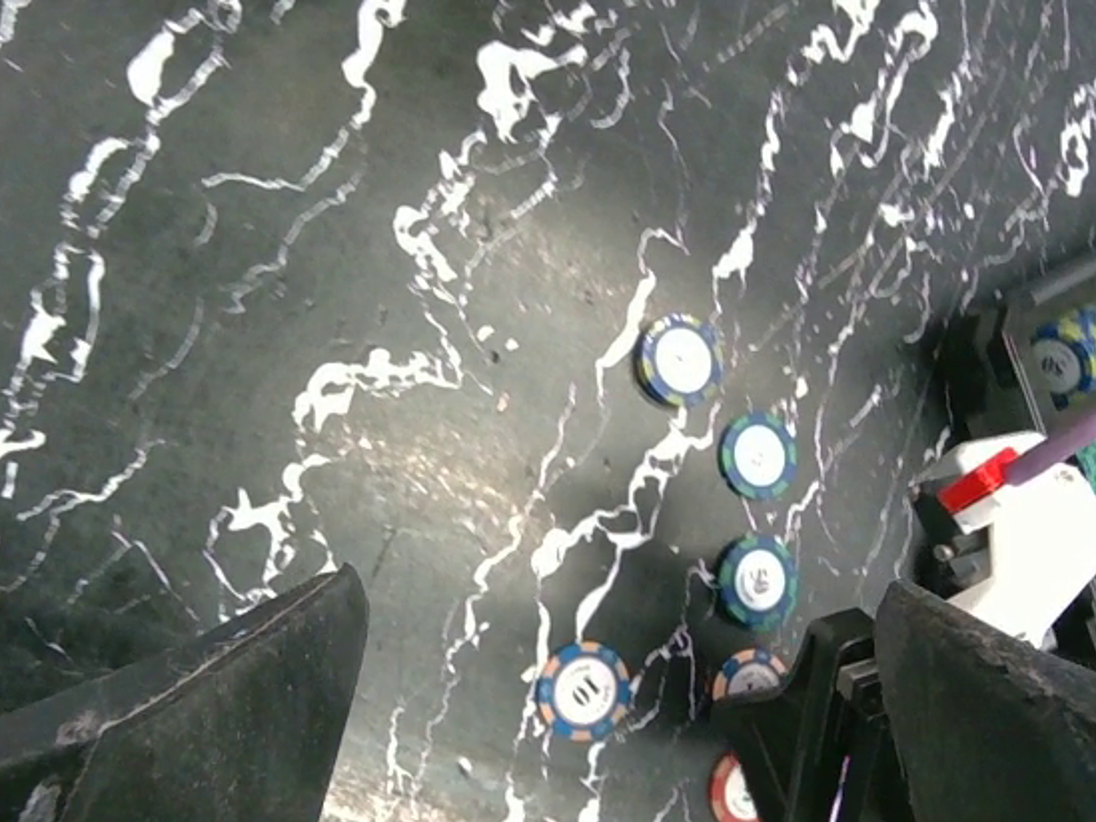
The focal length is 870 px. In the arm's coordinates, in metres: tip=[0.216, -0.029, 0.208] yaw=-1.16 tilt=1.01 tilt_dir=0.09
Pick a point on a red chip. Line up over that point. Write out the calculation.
Red chip: pixel (727, 789)
Going straight down, the gripper lands at: (392, 560)
Error right in the image ≈ 0.146 m
Error up in the image ≈ -0.103 m
Image right, in the arm's axes = (cos(yaw), sin(yaw)) = (cos(-1.16), sin(-1.16)) = (0.399, -0.917)
Image up, in the arm's axes = (-sin(yaw), cos(yaw)) = (0.917, 0.399)
Move = error right × image right + error up × image up = 0.146 × (0.399, -0.917) + (-0.103) × (0.917, 0.399) = (-0.036, -0.175) m
Target = tip + move = (0.216, -0.029) + (-0.036, -0.175) = (0.180, -0.204) m
Distance to move = √((-0.036)² + (-0.175)²) = 0.179 m
Lined up to begin with (within 0.02 m)? 0.179 ≥ 0.02, so no
